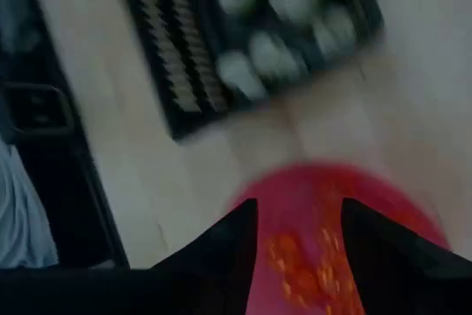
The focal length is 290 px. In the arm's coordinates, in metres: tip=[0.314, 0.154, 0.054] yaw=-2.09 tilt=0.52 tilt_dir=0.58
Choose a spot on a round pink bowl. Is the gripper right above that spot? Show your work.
Round pink bowl: at (330, 201)
Going straight down, the gripper lands at: (336, 181)
Offset right in the picture ≈ -0.001 m
Offset up in the picture ≈ -0.010 m
Picture right, in the arm's axes = (cos(yaw), sin(yaw)) = (cos(-2.09), sin(-2.09)) = (-0.496, -0.868)
Picture up, in the arm's axes = (-sin(yaw), cos(yaw)) = (0.868, -0.496)
Move = offset right × picture right + offset up × picture up = -0.001 × (-0.496, -0.868) + (-0.010) × (0.868, -0.496) = (-0.008, 0.006) m
New position = tip + move = (0.314, 0.154) + (-0.008, 0.006) = (0.306, 0.160) m
Distance to move = √((-0.008)² + 0.006²) = 0.010 m
Lined up (within 0.02 m)? 0.010 < 0.02, so yes
